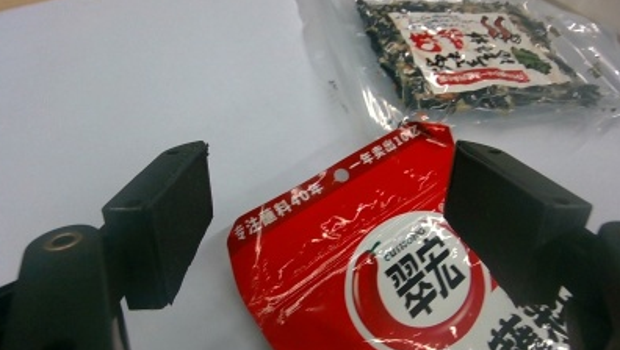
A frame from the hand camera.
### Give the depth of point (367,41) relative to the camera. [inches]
10.4 in from the camera.

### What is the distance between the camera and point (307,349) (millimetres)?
Its depth is about 142 mm.

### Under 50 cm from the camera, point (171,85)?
yes

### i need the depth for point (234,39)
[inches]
I'd estimate 10.5 in.

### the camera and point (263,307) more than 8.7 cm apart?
yes

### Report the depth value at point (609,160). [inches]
It's 9.6 in away.

